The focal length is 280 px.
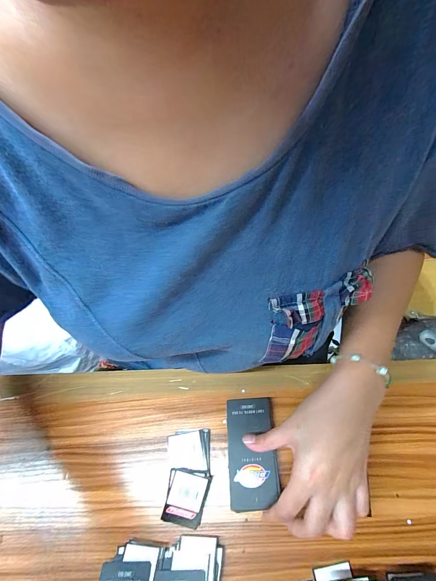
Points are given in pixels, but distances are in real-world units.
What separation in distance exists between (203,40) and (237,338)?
0.553 feet

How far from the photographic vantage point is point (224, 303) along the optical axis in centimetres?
20.1

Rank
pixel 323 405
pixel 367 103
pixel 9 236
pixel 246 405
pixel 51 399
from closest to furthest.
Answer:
pixel 367 103 < pixel 9 236 < pixel 323 405 < pixel 246 405 < pixel 51 399

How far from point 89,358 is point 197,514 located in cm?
80.5

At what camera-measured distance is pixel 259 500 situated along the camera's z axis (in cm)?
26.1

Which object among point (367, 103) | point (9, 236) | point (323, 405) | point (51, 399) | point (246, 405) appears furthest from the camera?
point (51, 399)

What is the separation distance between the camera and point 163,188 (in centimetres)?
16.4

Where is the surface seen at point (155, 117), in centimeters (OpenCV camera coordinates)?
(-2.8, -8.0, 14.3)

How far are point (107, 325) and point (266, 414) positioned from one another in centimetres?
20.1

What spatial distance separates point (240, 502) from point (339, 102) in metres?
0.33

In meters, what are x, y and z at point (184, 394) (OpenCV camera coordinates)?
(-0.040, 0.130, 0.336)

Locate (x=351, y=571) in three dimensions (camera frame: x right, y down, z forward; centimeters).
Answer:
(12.6, 26.7, 23.0)

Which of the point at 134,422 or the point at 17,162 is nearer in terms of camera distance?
the point at 17,162

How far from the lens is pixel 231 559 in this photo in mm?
249

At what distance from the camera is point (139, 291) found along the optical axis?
199mm

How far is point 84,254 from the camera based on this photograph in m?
0.19

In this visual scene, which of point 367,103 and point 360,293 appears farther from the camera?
point 360,293

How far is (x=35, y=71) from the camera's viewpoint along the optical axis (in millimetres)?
134

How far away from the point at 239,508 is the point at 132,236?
0.896 feet

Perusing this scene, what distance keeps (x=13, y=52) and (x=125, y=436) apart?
0.33 metres

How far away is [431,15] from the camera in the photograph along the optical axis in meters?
0.12

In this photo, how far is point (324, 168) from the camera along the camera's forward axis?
151 mm
